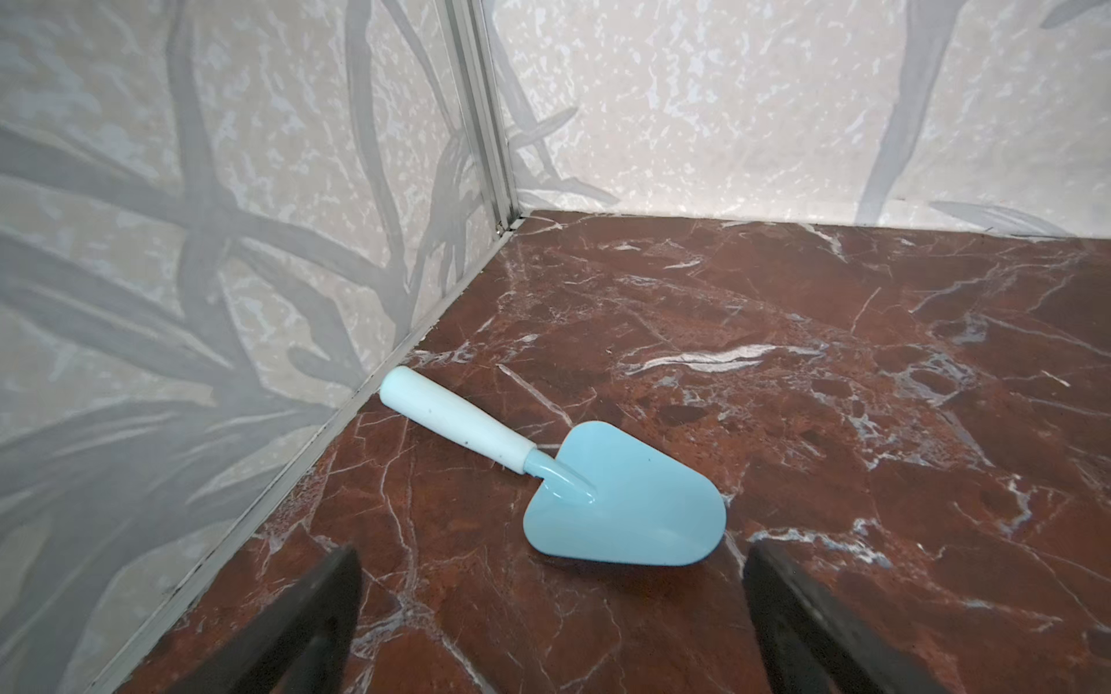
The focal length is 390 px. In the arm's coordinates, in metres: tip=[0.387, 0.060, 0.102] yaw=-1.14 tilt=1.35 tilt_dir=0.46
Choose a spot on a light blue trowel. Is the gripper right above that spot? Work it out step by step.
Light blue trowel: at (622, 504)
Spot straight below the gripper: (579, 679)
Error right in the picture ≈ 0.025 m
Error up in the picture ≈ 0.060 m
Picture right, in the arm's axes = (cos(yaw), sin(yaw)) = (cos(-1.14), sin(-1.14)) = (0.418, -0.909)
Picture up, in the arm's axes = (-sin(yaw), cos(yaw)) = (0.909, 0.418)
Move = error right × picture right + error up × picture up = 0.025 × (0.418, -0.909) + 0.060 × (0.909, 0.418) = (0.065, 0.002) m
Goal = tip + move = (0.387, 0.060) + (0.065, 0.002) = (0.452, 0.062) m
Distance to move = √(0.065² + 0.002²) = 0.065 m
Lined up (within 0.02 m)? 0.065 ≥ 0.02, so no
